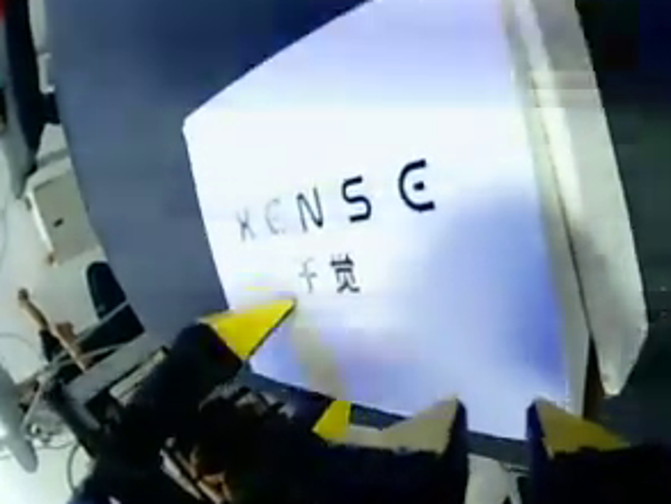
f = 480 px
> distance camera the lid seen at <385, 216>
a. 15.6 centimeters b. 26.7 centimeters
a
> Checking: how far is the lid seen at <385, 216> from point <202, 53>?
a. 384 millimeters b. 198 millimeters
b
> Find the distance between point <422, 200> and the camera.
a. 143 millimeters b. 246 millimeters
a
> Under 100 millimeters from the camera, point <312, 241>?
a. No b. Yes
a
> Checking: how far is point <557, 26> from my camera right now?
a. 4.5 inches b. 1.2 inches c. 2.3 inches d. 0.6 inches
a
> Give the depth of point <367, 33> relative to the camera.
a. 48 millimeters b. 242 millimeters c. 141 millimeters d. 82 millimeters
c
